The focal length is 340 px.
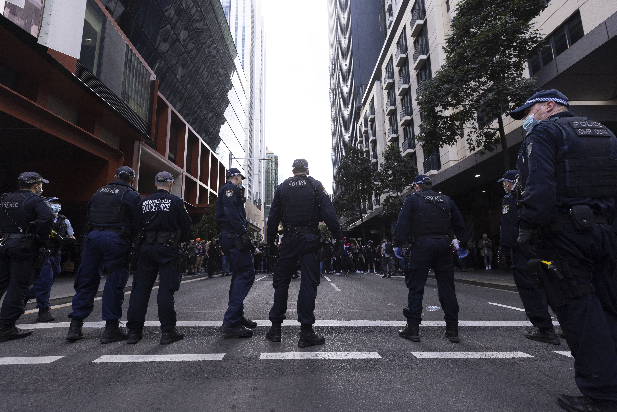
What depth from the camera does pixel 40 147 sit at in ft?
43.5

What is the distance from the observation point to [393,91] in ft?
107

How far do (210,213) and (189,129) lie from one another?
409 inches

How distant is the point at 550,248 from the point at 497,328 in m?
2.35

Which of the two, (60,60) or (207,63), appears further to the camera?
(207,63)

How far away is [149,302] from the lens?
260 inches

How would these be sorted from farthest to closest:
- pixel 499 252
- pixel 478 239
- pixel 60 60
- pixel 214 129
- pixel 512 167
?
pixel 214 129 > pixel 478 239 > pixel 512 167 > pixel 60 60 > pixel 499 252

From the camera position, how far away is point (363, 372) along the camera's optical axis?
8.46 feet

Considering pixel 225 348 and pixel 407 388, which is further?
pixel 225 348

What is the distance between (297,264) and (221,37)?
38.1 metres

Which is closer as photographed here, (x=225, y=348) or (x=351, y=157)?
(x=225, y=348)

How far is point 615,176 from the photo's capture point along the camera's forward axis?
6.89 ft

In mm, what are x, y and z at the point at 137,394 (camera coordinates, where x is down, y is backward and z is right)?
(1235, -2211, -1121)

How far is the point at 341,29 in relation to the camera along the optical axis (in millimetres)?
78854

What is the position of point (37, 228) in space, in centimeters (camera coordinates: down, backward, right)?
(26, -393, -315)

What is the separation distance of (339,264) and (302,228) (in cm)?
1713

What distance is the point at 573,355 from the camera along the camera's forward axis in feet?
6.60

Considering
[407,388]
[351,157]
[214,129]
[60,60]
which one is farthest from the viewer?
[214,129]

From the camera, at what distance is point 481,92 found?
37.6 ft

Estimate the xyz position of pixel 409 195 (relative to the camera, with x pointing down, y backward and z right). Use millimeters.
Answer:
(-138, -4340, 1307)

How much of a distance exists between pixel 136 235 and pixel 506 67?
1187 cm

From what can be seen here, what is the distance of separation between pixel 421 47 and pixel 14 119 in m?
24.3

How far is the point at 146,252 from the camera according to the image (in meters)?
3.76
